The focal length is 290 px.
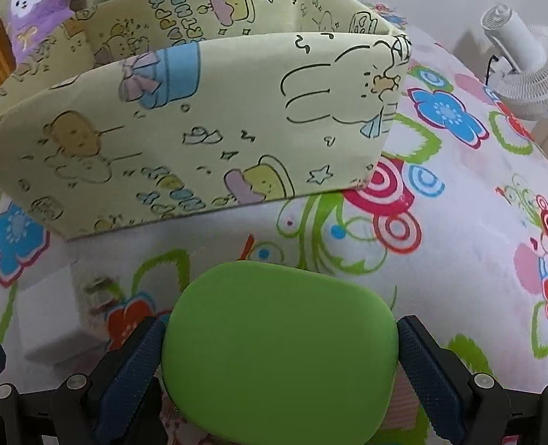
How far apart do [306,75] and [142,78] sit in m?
0.056

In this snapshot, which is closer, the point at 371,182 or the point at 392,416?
the point at 392,416

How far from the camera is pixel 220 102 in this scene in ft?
0.318

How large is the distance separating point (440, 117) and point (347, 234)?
6.20 inches

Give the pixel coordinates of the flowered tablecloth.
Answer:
(498, 246)

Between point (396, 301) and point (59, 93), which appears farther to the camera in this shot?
point (396, 301)

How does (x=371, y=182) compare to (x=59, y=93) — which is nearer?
(x=59, y=93)

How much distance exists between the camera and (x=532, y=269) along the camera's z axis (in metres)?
0.141

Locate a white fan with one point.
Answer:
[531, 63]

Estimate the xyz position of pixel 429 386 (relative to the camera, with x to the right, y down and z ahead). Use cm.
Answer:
(5.0, 5.2, 7.4)

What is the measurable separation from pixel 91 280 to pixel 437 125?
273 mm

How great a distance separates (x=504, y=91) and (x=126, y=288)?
0.767 metres

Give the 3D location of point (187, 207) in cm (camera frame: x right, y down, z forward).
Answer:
(-4.5, -0.8, 14.8)

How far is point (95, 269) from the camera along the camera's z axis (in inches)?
5.70

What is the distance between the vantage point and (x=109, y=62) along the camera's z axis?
18.9 centimetres

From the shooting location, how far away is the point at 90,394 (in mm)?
59

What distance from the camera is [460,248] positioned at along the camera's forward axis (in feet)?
0.495

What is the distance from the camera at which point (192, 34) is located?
19.1 cm

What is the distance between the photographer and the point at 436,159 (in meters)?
0.188

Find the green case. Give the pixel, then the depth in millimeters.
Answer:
(278,359), 96 millimeters

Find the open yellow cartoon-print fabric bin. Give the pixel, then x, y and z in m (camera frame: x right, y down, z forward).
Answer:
(197, 140), at (-0.030, -0.032, 0.110)

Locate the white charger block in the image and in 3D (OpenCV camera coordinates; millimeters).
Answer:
(53, 316), at (-105, 43, 105)
